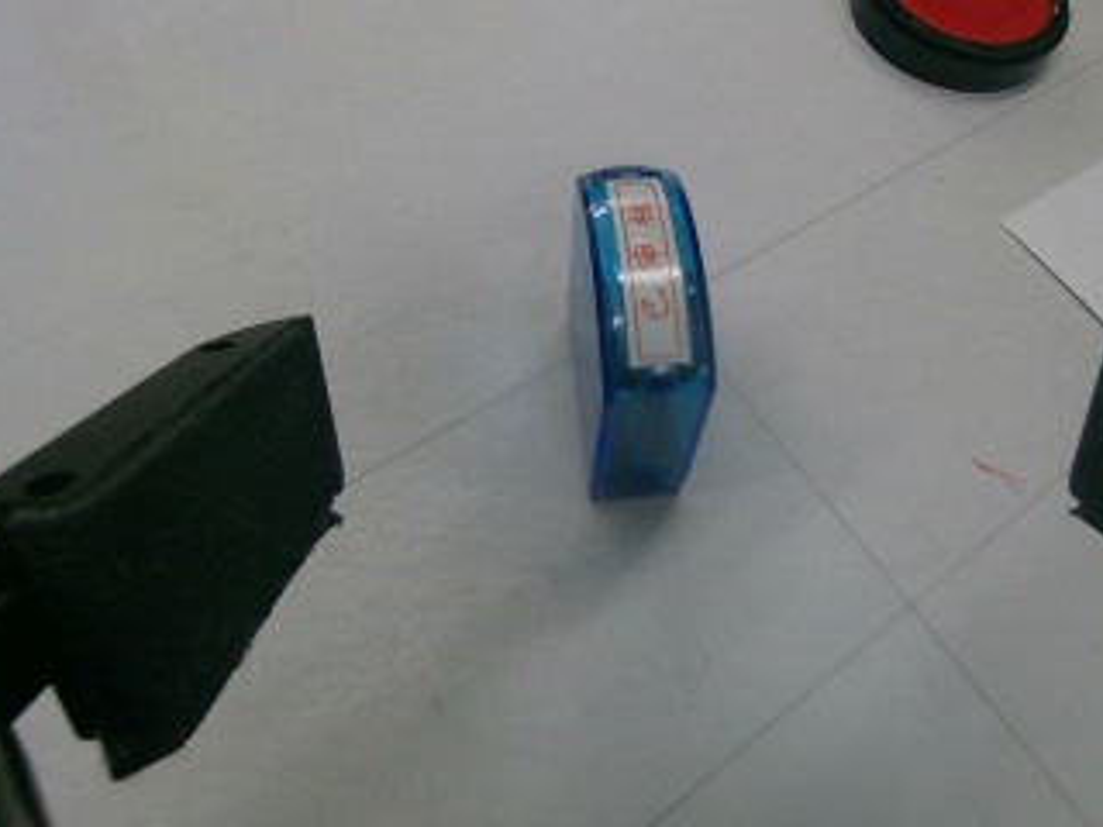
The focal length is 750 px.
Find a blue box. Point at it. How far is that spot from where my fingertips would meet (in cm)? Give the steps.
Where the fingertips would meet: at (687, 381), depth ~ 10.8 cm
Blue box: at (642, 335), depth ~ 12.3 cm
Forward = object depth - fingertip depth = 12.3 - 10.8 = 1.5 cm
Right of the fingertips ~ -0.7 cm
Down from the fingertips ~ -0.8 cm
Distance = sqrt(forward**2 + right**2 + down**2) = sqrt(1.5**2 + (-0.7)**2 + (-0.8)**2) = 1.8 cm
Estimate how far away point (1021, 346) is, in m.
0.196
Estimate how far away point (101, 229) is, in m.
0.180
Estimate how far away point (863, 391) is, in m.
0.185
